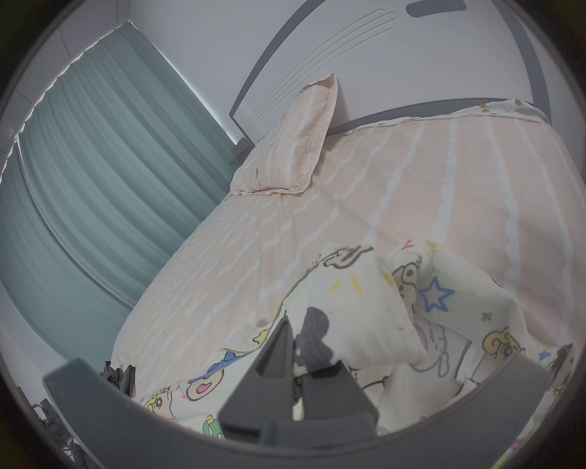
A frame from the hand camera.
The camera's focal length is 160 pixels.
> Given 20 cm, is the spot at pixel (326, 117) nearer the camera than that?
No
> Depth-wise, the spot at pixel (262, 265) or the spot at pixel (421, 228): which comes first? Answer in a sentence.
The spot at pixel (421, 228) is closer to the camera.
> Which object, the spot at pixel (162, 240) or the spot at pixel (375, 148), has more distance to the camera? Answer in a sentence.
It's the spot at pixel (162, 240).
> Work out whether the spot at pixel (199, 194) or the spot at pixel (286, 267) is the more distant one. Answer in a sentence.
I think the spot at pixel (199, 194).
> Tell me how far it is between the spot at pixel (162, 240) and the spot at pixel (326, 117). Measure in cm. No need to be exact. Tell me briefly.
Approximately 144 cm.
